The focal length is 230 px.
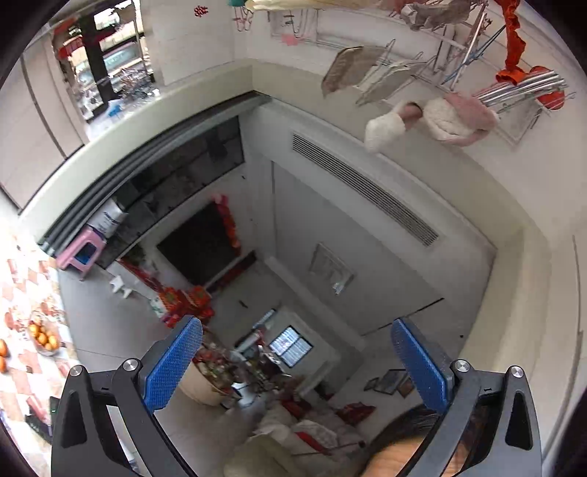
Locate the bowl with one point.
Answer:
(44,339)

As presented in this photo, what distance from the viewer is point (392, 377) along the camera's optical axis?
2.686m

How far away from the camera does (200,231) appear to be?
315.8cm

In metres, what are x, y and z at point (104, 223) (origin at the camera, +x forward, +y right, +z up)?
(1.369, -1.589, 0.225)

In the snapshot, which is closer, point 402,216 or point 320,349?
point 402,216

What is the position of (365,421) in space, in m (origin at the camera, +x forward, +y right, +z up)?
(2.274, 0.924, -2.264)

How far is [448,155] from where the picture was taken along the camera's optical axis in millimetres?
930

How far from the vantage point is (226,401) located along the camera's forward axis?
242.7 centimetres

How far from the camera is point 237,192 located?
3.257 meters

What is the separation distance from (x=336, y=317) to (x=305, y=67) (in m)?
4.162

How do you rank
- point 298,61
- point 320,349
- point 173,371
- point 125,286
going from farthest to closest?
point 320,349 > point 125,286 > point 298,61 > point 173,371

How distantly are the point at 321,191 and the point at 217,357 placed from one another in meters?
2.074

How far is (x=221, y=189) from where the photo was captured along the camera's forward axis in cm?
292.7

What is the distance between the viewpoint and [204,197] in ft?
9.202

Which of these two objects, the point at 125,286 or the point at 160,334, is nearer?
the point at 125,286

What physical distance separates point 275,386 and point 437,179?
4134mm

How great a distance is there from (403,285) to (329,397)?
3075mm

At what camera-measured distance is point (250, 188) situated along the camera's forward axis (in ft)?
10.999
